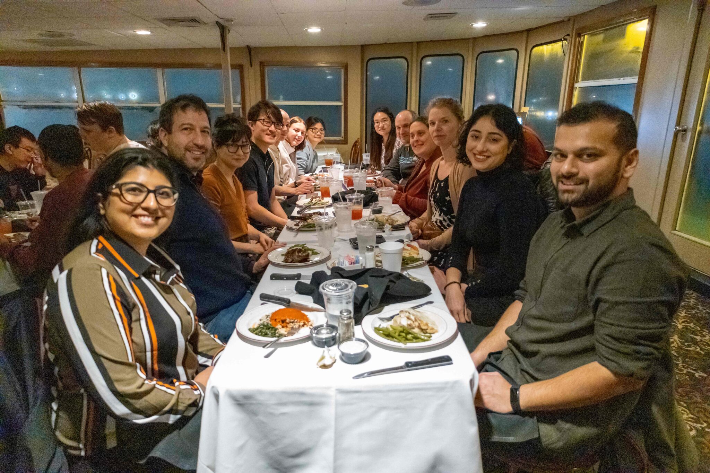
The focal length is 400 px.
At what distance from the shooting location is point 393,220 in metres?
2.43

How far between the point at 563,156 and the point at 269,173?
2.60m

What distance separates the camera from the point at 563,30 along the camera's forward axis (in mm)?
5332

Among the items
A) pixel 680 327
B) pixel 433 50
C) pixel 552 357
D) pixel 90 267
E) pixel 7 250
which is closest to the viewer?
pixel 90 267

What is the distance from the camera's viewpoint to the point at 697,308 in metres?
3.02

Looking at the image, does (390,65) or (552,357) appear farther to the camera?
(390,65)

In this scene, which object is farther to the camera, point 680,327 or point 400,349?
point 680,327

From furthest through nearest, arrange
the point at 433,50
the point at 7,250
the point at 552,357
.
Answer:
the point at 433,50 > the point at 7,250 > the point at 552,357

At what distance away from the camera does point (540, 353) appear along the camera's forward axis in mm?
1193

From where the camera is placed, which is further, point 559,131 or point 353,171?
point 353,171

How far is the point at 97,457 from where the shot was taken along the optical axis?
1.05 meters

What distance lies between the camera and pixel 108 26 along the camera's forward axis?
5.21m

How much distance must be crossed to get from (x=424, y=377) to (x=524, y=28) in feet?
21.1

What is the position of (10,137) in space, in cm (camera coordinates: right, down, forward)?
(-249, -72, 287)

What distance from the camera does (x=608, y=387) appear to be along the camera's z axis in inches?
39.4

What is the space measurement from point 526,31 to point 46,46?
7842 mm

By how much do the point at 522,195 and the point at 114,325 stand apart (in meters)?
1.57

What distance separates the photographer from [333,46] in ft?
23.3

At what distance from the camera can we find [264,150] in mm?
3320

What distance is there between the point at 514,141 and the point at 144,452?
6.00 feet

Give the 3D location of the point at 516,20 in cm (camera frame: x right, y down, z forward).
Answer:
(217, -290, 534)

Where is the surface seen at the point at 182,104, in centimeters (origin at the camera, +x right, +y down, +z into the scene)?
(-77, -59, 177)

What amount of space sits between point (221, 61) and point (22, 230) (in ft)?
18.8
